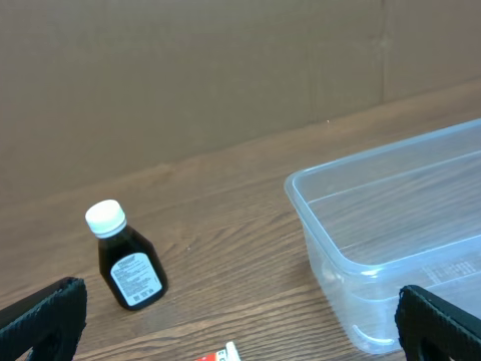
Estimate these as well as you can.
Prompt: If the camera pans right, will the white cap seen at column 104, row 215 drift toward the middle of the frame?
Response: No

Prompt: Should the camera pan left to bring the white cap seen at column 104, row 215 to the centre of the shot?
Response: Yes

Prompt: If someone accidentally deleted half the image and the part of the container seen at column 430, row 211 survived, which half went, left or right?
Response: Left

